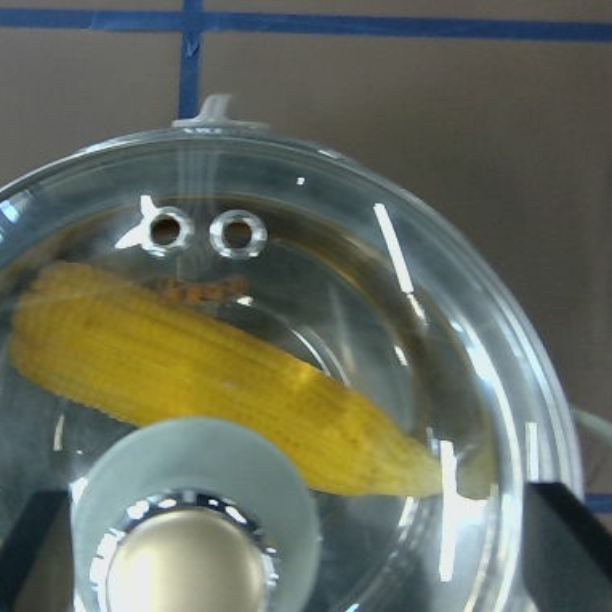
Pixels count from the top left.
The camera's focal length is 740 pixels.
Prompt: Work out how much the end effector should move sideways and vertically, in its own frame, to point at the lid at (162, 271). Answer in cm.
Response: Left: 4.0cm; up: 3.1cm.

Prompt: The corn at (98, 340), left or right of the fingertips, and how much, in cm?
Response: Left: 6.3cm.

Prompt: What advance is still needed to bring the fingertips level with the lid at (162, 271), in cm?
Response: Approximately 11.9cm.

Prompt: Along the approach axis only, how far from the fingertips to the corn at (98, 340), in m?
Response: Approximately 0.112m.

